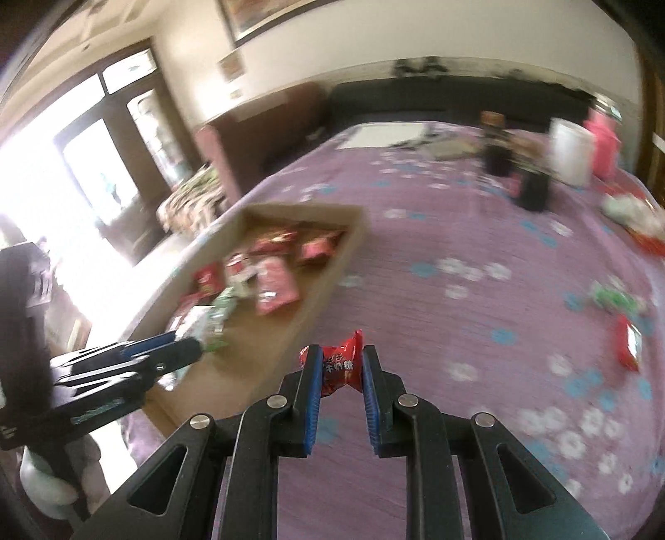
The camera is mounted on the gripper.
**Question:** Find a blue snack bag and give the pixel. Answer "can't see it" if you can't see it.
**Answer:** can't see it

**Question:** Looking at this photo, what's the depth of the red wrapped candy at [339, 365] in cm? Digits only. Answer "can't see it" if you can't see it.
**Answer:** 11.6

